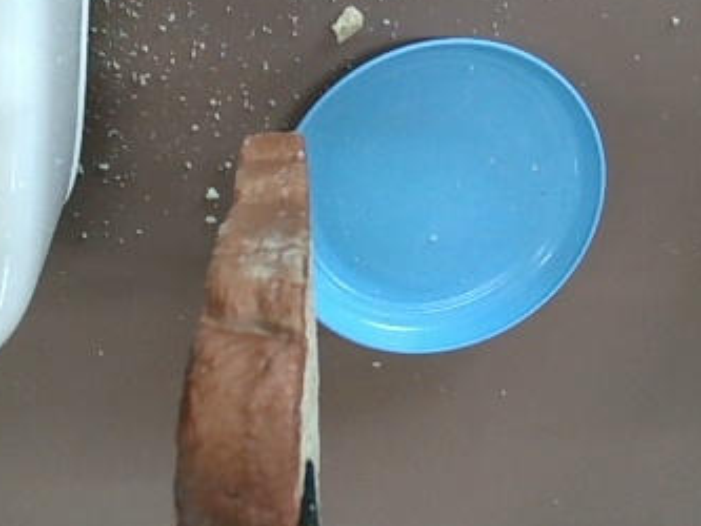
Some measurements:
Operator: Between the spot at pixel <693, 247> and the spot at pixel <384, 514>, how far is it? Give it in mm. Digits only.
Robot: 287
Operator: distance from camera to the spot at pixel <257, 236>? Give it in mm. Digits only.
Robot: 149
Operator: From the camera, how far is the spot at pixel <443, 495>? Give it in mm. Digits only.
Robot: 614
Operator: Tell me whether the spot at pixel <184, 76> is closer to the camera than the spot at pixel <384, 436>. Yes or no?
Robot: yes
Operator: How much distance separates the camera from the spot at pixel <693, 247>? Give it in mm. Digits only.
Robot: 550
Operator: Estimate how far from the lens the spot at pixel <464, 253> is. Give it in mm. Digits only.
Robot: 510
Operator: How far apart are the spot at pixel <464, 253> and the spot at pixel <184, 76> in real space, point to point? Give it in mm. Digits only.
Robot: 202
